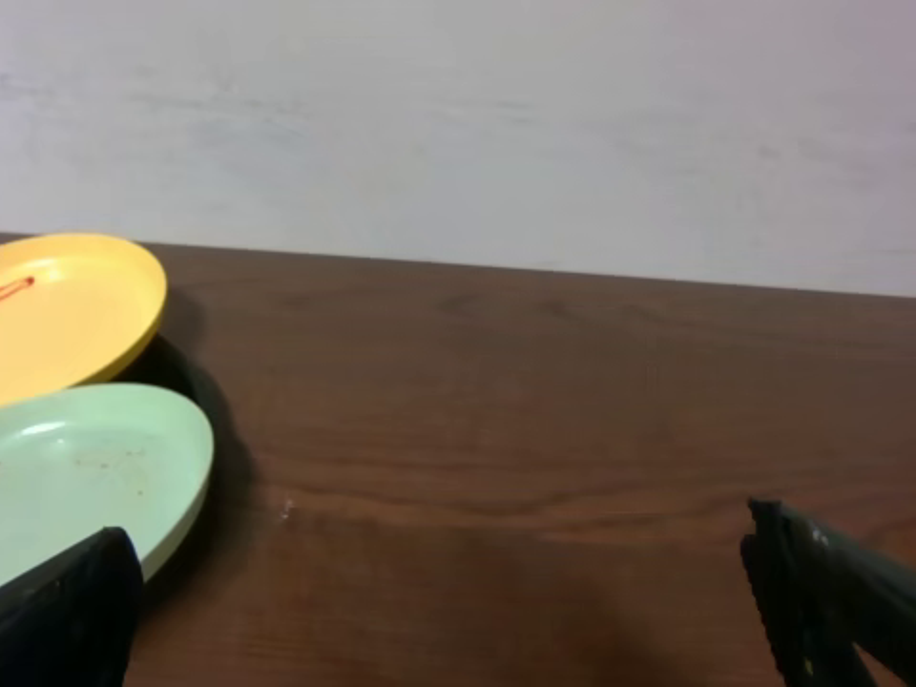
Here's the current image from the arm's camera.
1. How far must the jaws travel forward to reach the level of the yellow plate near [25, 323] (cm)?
31.7cm.
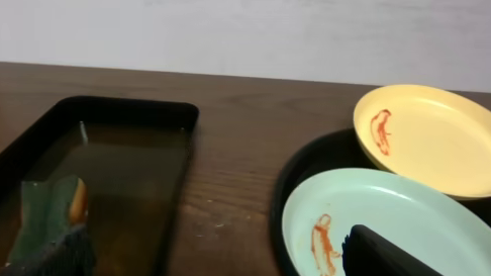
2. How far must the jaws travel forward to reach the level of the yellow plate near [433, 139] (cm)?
27.8cm.
